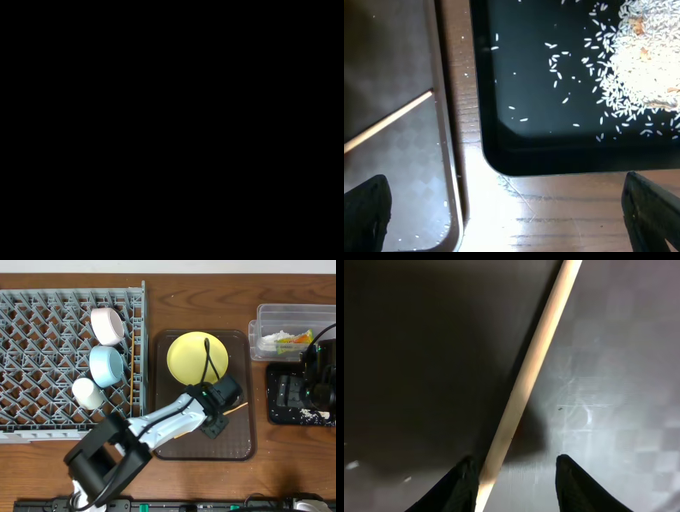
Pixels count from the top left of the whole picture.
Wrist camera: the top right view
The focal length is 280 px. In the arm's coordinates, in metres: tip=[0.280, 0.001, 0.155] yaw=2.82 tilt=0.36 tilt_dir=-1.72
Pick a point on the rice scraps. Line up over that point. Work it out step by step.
Rice scraps: pixel (666, 45)
Going straight down, the gripper lands at: (513, 121)
Error right in the image ≈ 0.133 m
Error up in the image ≈ 0.069 m
Image right, in the arm's axes = (cos(yaw), sin(yaw)) = (cos(2.82), sin(2.82)) = (-0.949, 0.316)
Image up, in the arm's axes = (-sin(yaw), cos(yaw)) = (-0.316, -0.949)
Move = error right × image right + error up × image up = 0.133 × (-0.949, 0.316) + 0.069 × (-0.316, -0.949) = (-0.148, -0.023) m
Goal = tip + move = (0.280, 0.001) + (-0.148, -0.023) = (0.132, -0.022) m
Length of the move = √((-0.148)² + (-0.023)²) = 0.150 m
Lined up already (within 0.02 m)? 0.150 ≥ 0.02, so no
